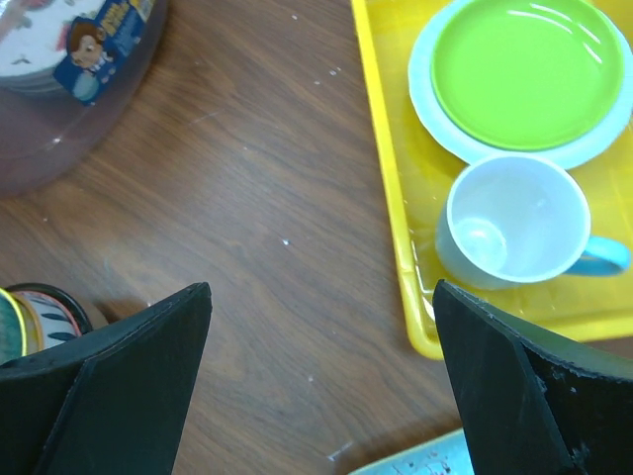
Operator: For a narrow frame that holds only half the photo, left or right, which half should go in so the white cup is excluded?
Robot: left
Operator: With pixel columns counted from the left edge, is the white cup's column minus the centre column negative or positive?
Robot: positive
